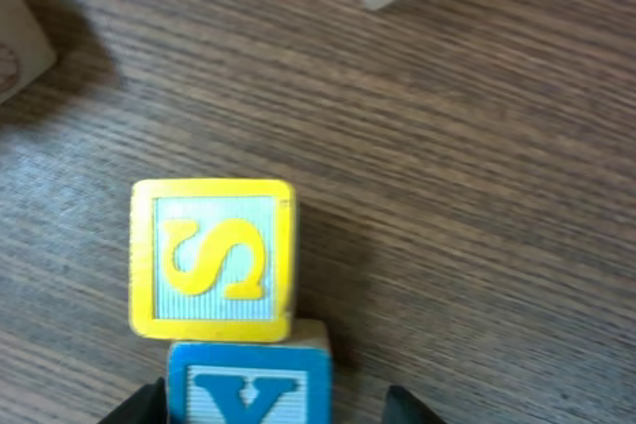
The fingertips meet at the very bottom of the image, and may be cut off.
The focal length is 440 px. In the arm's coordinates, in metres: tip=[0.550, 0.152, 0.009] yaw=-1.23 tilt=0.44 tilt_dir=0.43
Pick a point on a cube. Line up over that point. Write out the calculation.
Cube: at (249, 389)
Where the gripper would land: (273, 406)
Error right in the picture ≈ -0.003 m
Error up in the picture ≈ 0.009 m
Picture right, in the arm's axes = (cos(yaw), sin(yaw)) = (cos(-1.23), sin(-1.23)) = (0.334, -0.942)
Picture up, in the arm's axes = (-sin(yaw), cos(yaw)) = (0.942, 0.334)
Move = error right * picture right + error up * picture up = -0.003 * (0.334, -0.942) + 0.009 * (0.942, 0.334) = (0.007, 0.006) m
New position = tip + move = (0.550, 0.152) + (0.007, 0.006) = (0.557, 0.158) m
Length of the move = sqrt(0.007^2 + 0.006^2) = 0.009 m
Already lined up (within 0.02 m)? 0.009 < 0.02, so yes
